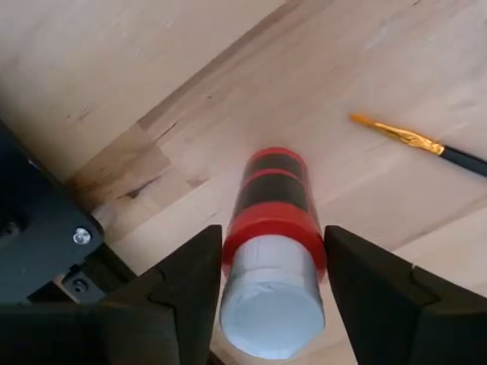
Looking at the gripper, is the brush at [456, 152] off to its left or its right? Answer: right
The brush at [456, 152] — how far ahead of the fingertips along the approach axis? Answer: 5.4 cm
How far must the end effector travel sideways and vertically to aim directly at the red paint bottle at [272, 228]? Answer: 0.2 cm left, 1.2 cm up
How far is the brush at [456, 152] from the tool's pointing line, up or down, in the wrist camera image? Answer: 1.7 cm up
